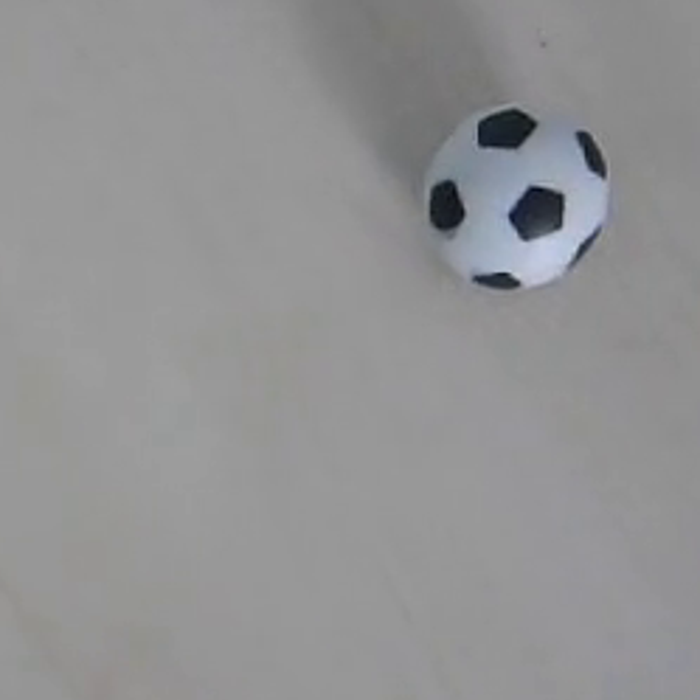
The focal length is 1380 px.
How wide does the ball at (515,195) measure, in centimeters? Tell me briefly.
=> Width-wise, the ball at (515,195) comes in at 3.5 centimeters.
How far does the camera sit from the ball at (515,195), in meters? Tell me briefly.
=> In camera coordinates, the ball at (515,195) has a depth of 0.259 meters.
